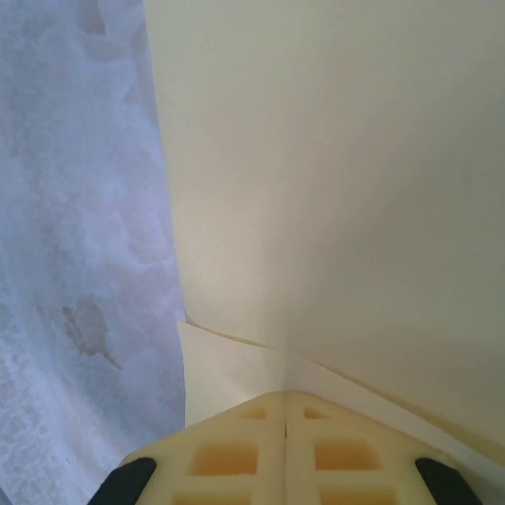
Operator: Is the paper @ (395, 170) leftwards compared to the claw?
Robot: No.
Operator: by how far is the paper @ (395, 170) above or below the gripper axis in the wrist cam image
Use cm.
Robot: 5.7 cm up.
Operator: distance camera the paper @ (395, 170)
Use cm.
Robot: 6.3 cm.
